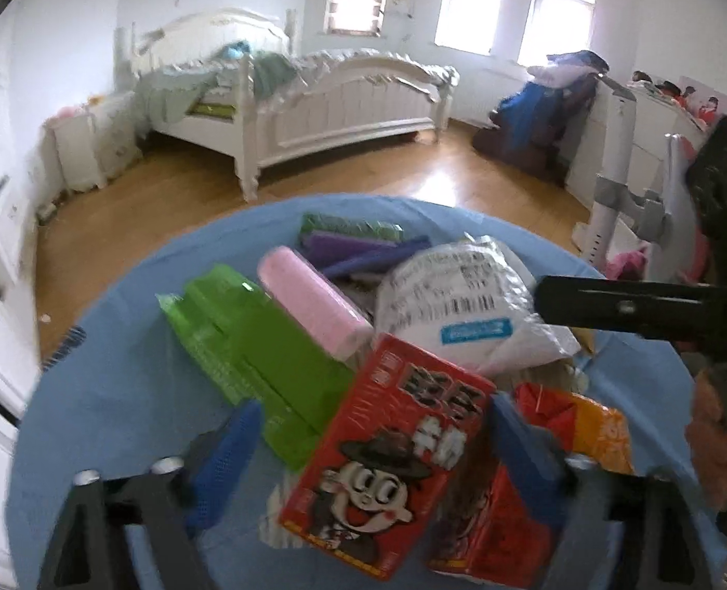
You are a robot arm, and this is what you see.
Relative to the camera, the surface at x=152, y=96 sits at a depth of 172.4cm.
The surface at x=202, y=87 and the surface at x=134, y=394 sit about 185.2cm from each other.
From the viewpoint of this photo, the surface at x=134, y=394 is 12.9cm away.
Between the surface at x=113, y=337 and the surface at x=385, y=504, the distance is 17.6cm.
